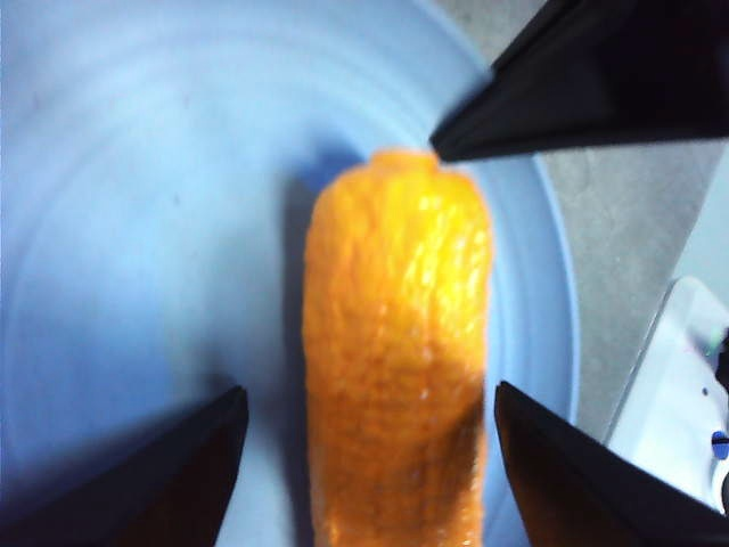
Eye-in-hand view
Give me the depth of pixel (346, 447). Measure in cm. Return JSON.
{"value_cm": 11.5}
What's the distance to the corn seen at (393, 365) from the camera position? Measure in cm. Return JSON.
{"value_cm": 11.1}
When you look at this picture and think about how far things are from the camera, which would you say is nearer, pixel (142, 51) or pixel (633, 390)? Return JSON.
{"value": "pixel (142, 51)"}
Pixel (93, 503): less than 13 cm from camera? Return JSON.
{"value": true}
What depth would a depth sensor at the camera report for pixel (206, 292)? Measure in cm. Return JSON.
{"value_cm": 12.9}
Need depth of pixel (178, 325) from the camera. Measure in cm. Return JSON.
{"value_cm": 12.4}
